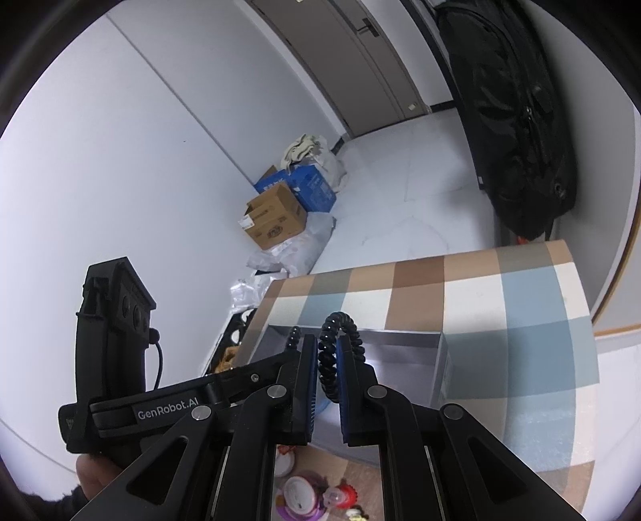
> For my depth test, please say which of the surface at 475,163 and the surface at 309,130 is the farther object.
That would be the surface at 309,130.
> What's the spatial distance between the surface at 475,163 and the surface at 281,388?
106.2 cm
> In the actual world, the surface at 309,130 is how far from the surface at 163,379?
Straight line: 204.7 cm.
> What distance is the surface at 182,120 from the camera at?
91.6 cm, roughly.
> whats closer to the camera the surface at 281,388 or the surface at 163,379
Looks like the surface at 281,388.
